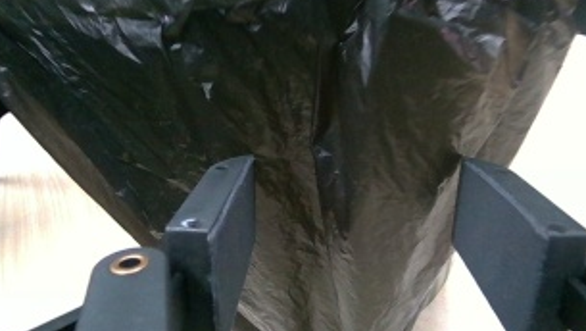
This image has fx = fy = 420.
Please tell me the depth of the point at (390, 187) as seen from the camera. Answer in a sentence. The point at (390, 187) has a depth from the camera of 9.0cm.
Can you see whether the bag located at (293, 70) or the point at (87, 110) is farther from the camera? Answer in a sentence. Ranking the bag located at (293, 70) and the point at (87, 110) by depth, the farther comes out as the point at (87, 110).
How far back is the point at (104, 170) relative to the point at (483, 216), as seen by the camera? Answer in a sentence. Behind the point at (483, 216), at a greater camera distance, sits the point at (104, 170), by 3.7cm.
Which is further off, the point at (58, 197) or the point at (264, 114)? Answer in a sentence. Of the pair the point at (58, 197) and the point at (264, 114), the one farther out is the point at (58, 197).
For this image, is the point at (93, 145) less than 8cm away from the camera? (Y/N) N
